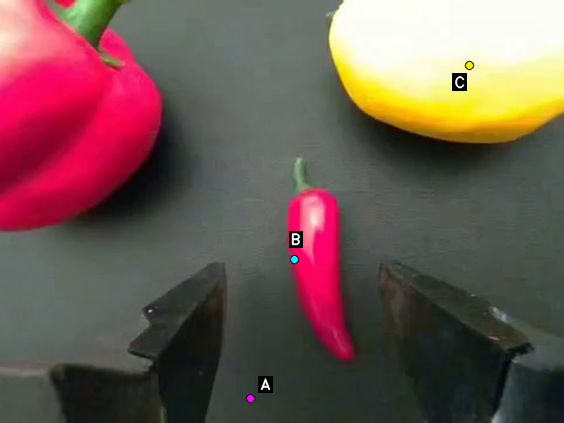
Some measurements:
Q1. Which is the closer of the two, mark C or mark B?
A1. mark C

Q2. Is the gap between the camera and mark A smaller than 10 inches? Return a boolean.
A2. True

